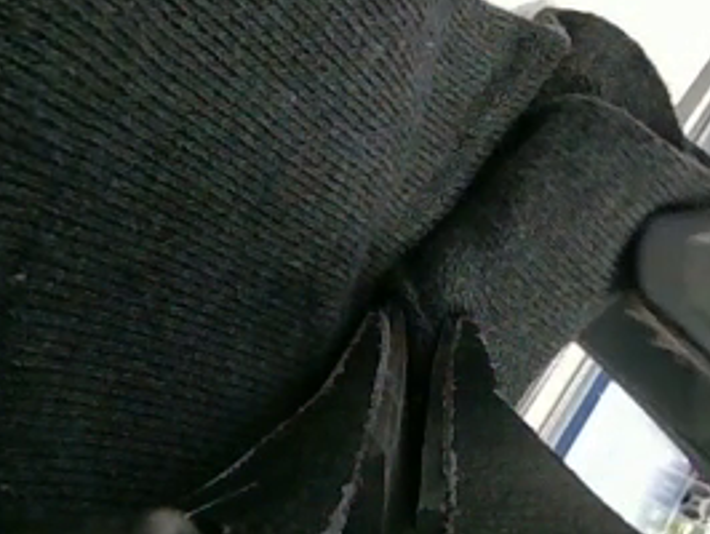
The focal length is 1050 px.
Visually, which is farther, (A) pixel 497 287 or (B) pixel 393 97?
(A) pixel 497 287

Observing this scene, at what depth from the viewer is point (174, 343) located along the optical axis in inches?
4.52

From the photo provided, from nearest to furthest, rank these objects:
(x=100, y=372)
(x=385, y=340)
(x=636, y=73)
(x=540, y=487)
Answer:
(x=540, y=487)
(x=100, y=372)
(x=385, y=340)
(x=636, y=73)

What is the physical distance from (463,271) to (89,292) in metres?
0.06

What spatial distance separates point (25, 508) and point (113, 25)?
1.95 inches

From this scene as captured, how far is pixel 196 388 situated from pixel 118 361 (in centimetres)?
1.4

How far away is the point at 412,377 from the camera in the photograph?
12.3 centimetres

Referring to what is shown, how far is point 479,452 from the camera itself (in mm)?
93

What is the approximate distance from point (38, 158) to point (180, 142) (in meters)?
0.02

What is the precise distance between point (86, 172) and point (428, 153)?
57 millimetres

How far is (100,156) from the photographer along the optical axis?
9.5 centimetres

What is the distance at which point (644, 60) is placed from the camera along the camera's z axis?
0.16m

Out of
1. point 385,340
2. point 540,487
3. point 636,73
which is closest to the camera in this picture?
point 540,487

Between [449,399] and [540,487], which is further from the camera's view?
[449,399]

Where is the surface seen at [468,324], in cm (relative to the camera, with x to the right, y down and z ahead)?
(1.5, 0.8, 13.9)

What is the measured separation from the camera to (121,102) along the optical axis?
0.310ft

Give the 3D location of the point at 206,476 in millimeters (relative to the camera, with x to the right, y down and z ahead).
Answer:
(-18, 25, 131)

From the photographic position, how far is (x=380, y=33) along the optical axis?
11.8cm

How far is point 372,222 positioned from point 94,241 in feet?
0.14

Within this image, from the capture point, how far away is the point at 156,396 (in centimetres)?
11.6

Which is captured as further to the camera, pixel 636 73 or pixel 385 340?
pixel 636 73

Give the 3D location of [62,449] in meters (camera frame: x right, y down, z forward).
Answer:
(-0.029, 0.018, 0.109)

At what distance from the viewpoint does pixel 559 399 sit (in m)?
0.29
